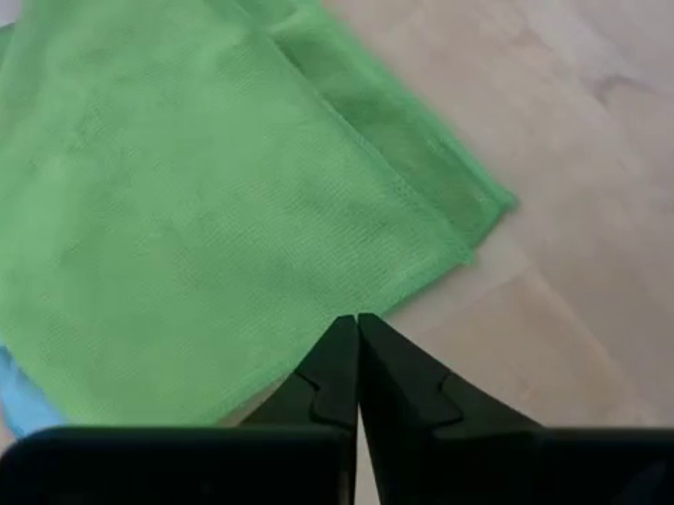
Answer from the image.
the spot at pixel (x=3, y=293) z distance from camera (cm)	19
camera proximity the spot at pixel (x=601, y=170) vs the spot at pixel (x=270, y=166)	spot at pixel (x=601, y=170)
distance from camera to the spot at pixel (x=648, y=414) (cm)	14
